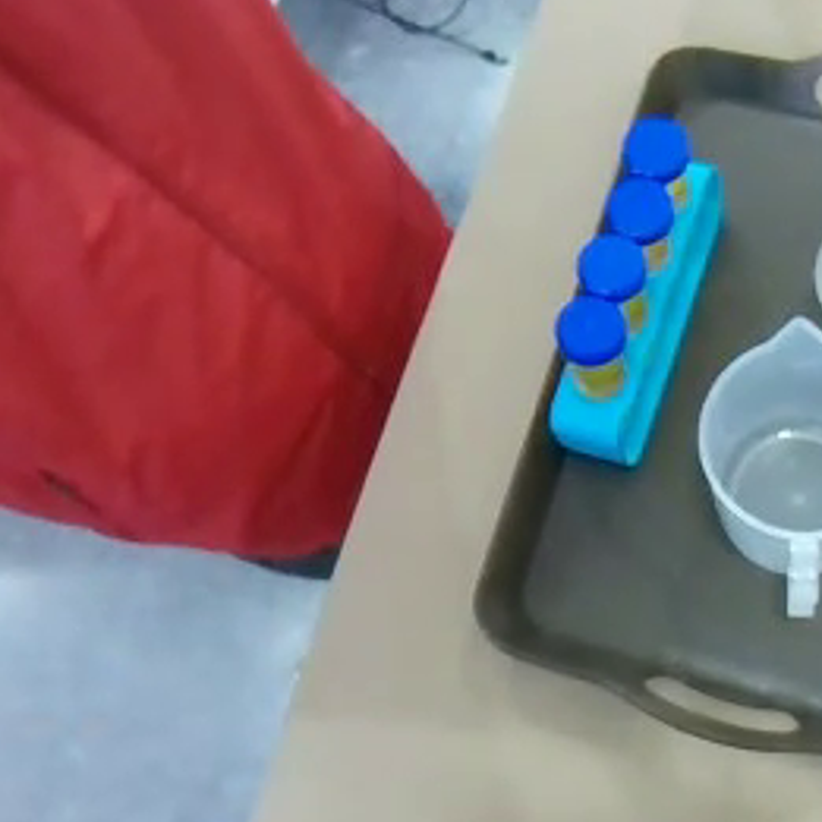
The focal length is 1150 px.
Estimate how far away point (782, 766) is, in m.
0.582
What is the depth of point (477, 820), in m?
0.620
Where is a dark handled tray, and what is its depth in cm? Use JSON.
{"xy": [612, 584], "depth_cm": 62.5}
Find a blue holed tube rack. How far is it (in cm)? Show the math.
Pixel: (647, 259)
Edges: (578, 452), (686, 139)
Apparent span = √((686 − 578)² + (452 − 139)²) = 331 px
Physical span ≈ 17.2 cm
Depth = focal length × physical span / apparent span = 1150 × 17.2 / 331 = 59.8 cm
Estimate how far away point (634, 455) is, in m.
0.619
